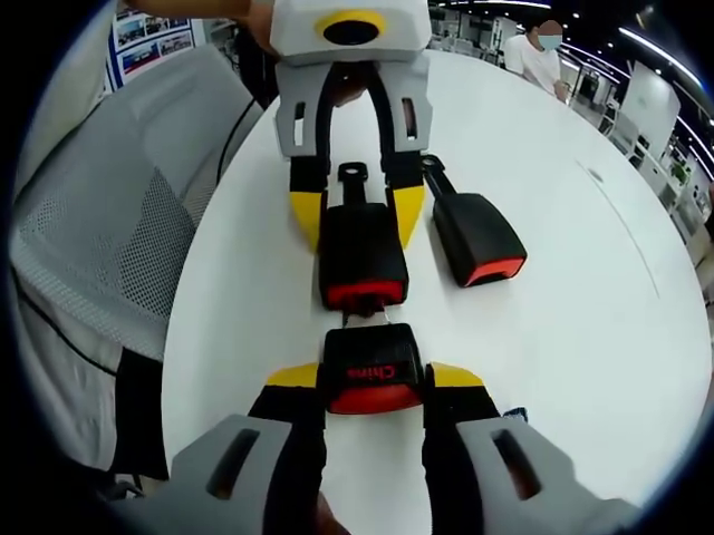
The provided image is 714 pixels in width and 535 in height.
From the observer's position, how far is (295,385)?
85mm

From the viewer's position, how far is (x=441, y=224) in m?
0.17

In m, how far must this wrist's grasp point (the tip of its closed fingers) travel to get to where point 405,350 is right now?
0.03

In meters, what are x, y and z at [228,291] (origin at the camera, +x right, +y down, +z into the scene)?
(-0.102, 0.019, 0.157)

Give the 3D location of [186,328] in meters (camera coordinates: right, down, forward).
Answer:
(-0.134, 0.047, 0.139)

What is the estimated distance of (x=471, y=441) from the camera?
47 mm

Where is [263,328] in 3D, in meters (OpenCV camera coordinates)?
(-0.066, 0.041, 0.143)

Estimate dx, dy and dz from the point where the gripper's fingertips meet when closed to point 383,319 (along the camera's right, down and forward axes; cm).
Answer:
(0.8, -2.9, 1.8)

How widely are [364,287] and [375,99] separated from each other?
119 millimetres

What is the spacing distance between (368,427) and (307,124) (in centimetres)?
17.9

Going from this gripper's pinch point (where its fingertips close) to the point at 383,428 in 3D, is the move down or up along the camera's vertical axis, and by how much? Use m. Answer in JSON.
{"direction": "down", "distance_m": 0.030}

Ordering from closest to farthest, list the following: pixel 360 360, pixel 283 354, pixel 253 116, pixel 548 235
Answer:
pixel 360 360
pixel 283 354
pixel 548 235
pixel 253 116

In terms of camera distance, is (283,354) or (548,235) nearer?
(283,354)

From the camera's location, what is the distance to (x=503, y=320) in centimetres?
14.5

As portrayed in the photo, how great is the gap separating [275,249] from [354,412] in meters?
0.13

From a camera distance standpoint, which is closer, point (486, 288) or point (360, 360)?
point (360, 360)

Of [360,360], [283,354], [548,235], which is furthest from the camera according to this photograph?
[548,235]

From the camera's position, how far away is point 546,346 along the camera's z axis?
13.1 cm

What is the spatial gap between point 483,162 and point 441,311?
0.20 metres

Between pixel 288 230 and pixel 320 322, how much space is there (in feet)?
0.28

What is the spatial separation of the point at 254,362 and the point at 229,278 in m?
0.07

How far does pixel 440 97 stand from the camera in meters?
0.36

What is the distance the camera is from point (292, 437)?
0.05m

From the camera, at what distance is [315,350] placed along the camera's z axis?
137mm

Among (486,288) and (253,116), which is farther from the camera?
(253,116)

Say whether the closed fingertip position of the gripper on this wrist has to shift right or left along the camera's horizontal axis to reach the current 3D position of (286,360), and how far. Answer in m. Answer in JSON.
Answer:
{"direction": "left", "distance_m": 0.051}

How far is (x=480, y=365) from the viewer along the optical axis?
0.423 ft
